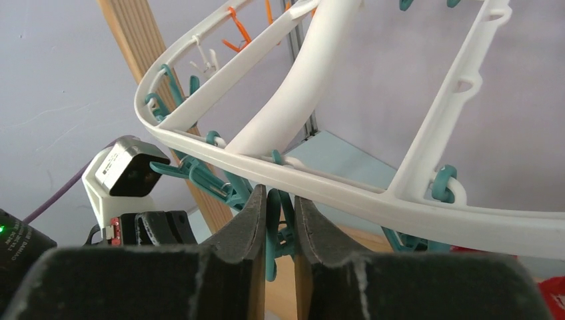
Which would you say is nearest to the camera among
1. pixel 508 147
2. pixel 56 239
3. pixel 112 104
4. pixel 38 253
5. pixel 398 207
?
pixel 398 207

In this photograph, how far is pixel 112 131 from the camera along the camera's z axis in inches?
22.92

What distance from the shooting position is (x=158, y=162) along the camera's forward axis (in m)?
0.224

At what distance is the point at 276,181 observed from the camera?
13.3 centimetres

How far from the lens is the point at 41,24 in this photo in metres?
0.450

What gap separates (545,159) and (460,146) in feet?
0.396

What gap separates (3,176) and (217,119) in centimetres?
41.4

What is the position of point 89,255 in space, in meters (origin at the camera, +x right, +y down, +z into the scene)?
(-0.023, 0.011, 0.033)

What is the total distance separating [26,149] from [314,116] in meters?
0.663

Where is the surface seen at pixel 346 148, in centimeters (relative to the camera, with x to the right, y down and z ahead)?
(16.5, -3.2, 77.8)

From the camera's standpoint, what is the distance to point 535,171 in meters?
0.432

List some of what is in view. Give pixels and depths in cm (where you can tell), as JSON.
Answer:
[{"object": "teal clothespin", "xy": [274, 233], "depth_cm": 12.9}, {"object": "hanger", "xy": [347, 196]}]

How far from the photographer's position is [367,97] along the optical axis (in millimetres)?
644

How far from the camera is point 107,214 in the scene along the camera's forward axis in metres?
0.207

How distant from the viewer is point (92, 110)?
1.785ft

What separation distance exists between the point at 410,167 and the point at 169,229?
0.181m

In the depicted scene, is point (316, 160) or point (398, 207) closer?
point (398, 207)

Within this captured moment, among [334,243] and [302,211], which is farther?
[302,211]
